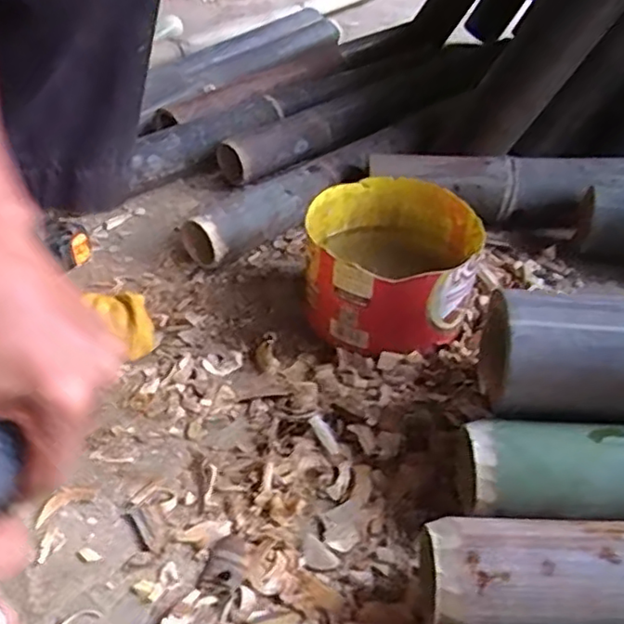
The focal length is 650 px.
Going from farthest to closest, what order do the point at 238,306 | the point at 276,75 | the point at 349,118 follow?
the point at 276,75 → the point at 349,118 → the point at 238,306

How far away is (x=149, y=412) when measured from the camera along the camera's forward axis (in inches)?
19.89

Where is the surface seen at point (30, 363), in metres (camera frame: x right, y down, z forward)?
(-0.111, 0.020, 0.254)

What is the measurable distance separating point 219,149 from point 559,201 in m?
0.413

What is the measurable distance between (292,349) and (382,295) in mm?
106

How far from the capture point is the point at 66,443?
262 mm

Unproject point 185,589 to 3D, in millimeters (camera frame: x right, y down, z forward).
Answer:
(-77, 168, 392)

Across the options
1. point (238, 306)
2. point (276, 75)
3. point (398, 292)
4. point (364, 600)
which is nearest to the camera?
point (364, 600)

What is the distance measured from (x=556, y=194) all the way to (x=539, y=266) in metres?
0.091

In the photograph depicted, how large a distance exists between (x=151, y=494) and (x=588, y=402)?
295 millimetres

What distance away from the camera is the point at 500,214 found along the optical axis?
713mm

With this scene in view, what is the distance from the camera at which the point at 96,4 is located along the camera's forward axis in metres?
0.403

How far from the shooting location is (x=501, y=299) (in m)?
0.413

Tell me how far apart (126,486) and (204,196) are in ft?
1.415

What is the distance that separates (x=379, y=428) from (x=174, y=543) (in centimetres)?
15.9

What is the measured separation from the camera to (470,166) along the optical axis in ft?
2.265

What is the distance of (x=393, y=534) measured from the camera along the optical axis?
1.360 ft

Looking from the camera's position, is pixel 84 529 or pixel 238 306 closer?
pixel 84 529

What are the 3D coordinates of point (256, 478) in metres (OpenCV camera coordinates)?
(-0.038, 0.115, 0.446)

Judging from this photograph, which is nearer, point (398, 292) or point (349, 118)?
point (398, 292)

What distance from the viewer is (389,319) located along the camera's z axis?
0.520 meters

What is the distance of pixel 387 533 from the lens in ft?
1.362

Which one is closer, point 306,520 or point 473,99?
point 306,520
